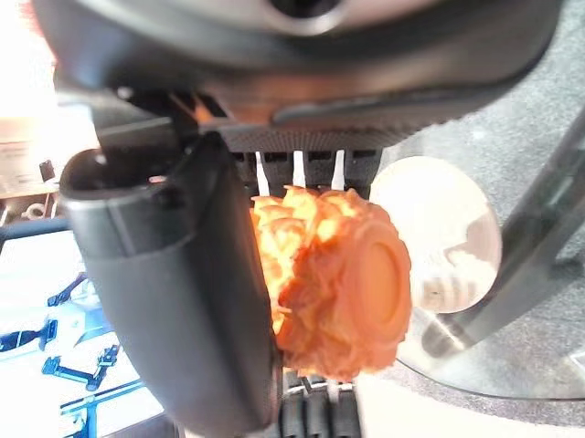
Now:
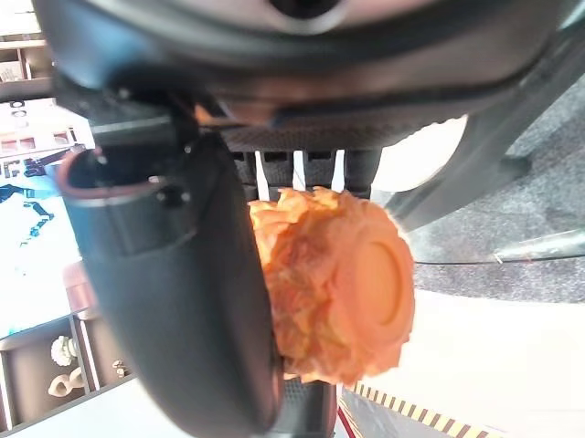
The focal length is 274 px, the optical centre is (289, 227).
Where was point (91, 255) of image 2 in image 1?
on the gripper
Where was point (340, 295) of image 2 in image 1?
moved
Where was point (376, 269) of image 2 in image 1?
moved
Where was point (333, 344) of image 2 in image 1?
moved
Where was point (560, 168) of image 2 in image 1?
out of view
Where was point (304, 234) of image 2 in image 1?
moved
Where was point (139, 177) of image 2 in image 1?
on the gripper
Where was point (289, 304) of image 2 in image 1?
moved
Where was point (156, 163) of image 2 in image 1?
on the gripper
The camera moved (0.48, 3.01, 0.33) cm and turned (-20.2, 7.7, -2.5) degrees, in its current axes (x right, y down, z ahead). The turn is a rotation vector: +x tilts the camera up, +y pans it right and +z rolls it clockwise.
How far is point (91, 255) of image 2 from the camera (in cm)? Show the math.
Same point in image 1: it moves with the camera, so can't triangulate
Depth ≈ 4.8 cm
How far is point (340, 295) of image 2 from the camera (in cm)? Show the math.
Same point in image 1: it moved, so can't triangulate
Depth ≈ 9.0 cm
